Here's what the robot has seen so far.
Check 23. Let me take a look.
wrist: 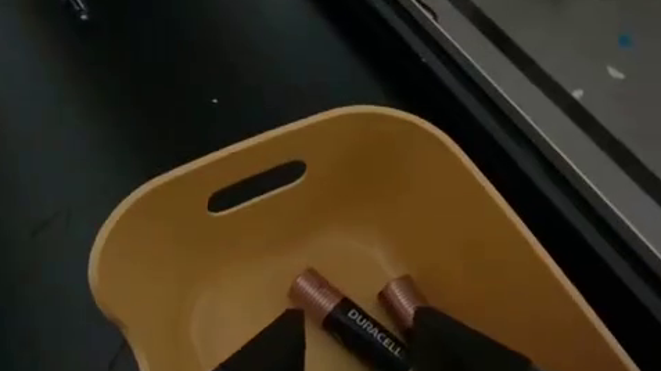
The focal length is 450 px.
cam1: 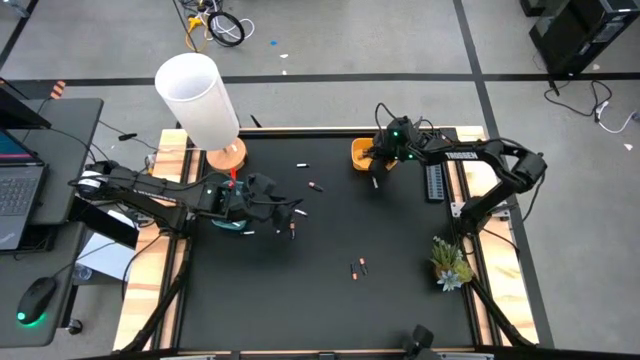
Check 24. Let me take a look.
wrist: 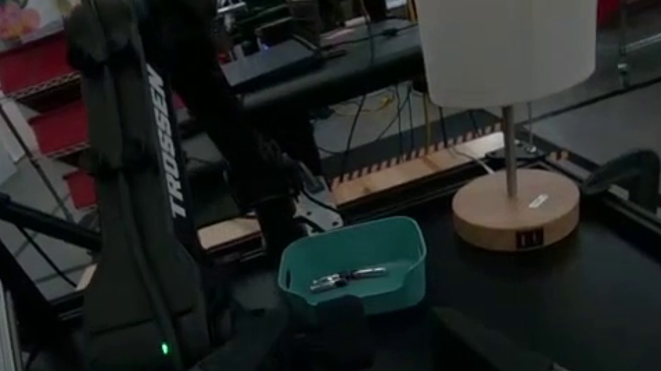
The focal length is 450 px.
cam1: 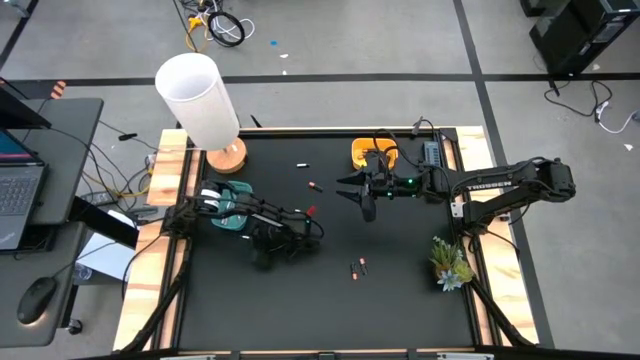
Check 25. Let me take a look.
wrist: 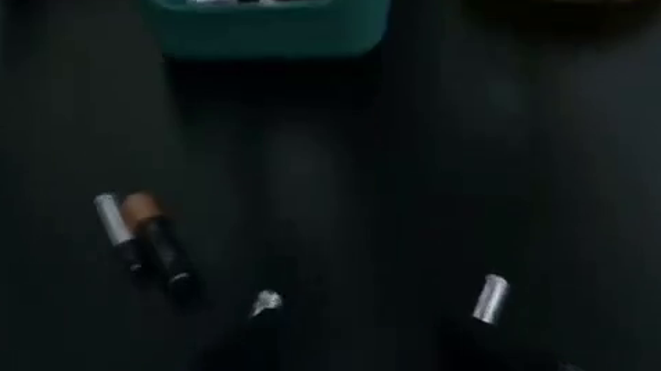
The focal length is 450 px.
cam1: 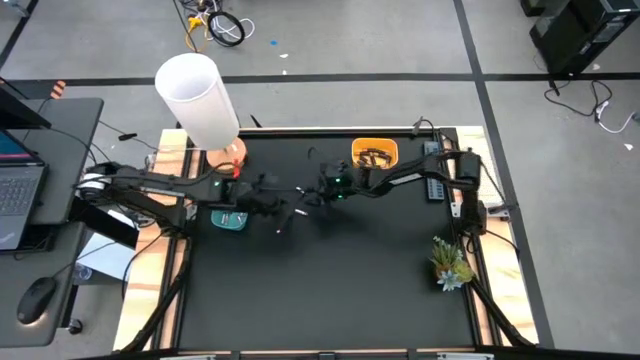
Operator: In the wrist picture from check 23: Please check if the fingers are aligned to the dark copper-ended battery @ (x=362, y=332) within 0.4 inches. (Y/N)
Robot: N
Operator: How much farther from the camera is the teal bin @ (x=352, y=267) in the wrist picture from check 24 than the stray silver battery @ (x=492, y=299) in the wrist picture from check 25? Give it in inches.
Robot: 14.8 inches
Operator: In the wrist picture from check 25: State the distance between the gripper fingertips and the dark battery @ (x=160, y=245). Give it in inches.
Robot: 3.9 inches
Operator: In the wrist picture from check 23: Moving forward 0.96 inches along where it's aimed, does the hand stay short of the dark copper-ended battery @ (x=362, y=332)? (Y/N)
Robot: Y
